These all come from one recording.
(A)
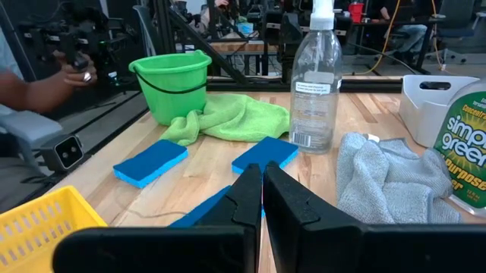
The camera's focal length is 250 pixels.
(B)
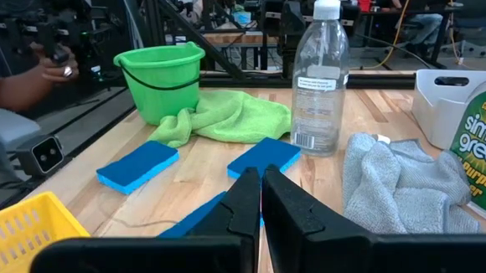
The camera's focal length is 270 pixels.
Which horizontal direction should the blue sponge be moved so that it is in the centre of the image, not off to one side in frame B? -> right
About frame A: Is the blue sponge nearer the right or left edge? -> left
